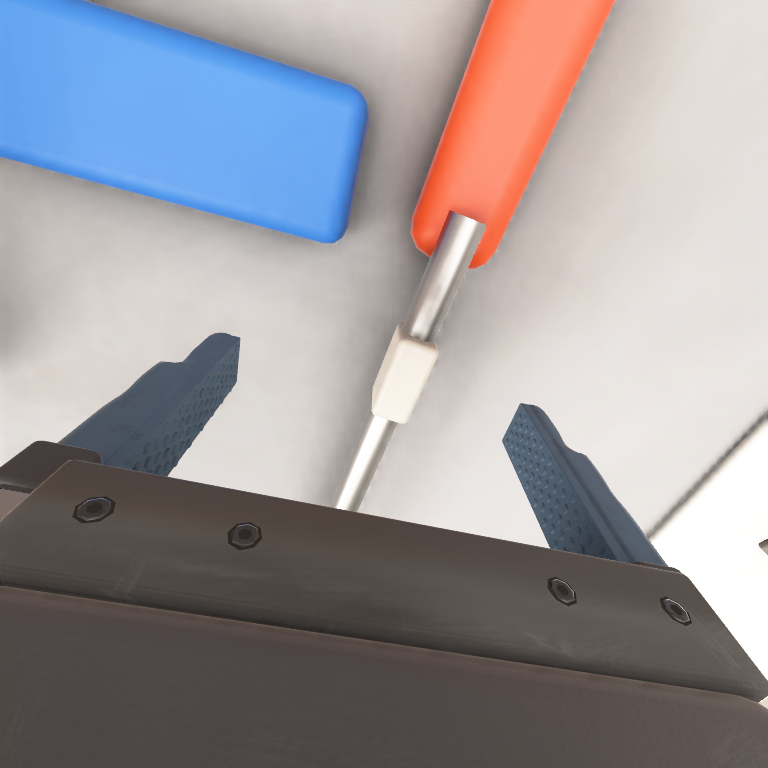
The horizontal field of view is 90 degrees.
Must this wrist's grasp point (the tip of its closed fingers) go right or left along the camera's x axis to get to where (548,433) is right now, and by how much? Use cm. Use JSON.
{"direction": "right", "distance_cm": 6.0}

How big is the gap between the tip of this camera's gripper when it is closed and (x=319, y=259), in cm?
7.4

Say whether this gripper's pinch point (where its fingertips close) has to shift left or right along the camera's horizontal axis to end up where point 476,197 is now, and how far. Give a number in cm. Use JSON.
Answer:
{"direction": "right", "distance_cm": 3.6}

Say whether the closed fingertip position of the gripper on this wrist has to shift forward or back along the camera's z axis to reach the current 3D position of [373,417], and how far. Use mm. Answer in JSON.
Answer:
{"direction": "forward", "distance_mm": 31}

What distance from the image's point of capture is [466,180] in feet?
0.462

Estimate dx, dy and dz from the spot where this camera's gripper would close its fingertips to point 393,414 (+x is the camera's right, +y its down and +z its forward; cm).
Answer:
(0.6, 1.0, 2.0)

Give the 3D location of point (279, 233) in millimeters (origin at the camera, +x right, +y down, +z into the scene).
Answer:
(-48, -69, 176)

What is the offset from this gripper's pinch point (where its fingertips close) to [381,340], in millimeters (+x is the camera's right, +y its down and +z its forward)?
(0, -26, 48)

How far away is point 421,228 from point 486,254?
0.094ft

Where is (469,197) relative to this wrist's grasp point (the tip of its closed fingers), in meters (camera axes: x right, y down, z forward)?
(0.033, -0.073, -0.009)

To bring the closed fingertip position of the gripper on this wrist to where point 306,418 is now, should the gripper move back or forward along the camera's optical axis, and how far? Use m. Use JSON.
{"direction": "forward", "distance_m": 0.071}

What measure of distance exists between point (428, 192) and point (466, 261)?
0.099 feet

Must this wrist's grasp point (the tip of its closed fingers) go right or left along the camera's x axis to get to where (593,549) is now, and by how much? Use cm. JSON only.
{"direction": "right", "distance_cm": 5.5}

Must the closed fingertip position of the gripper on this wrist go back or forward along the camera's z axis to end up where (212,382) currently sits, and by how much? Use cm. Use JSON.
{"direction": "back", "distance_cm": 3.3}

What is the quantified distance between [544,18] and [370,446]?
0.171m

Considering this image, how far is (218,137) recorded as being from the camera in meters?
0.136

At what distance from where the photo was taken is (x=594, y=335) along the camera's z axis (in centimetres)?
19.9

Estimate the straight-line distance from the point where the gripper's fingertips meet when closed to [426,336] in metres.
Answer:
0.032

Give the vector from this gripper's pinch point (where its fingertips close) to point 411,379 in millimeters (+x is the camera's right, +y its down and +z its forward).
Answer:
(13, -5, 11)

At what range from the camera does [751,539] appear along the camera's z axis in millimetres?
260
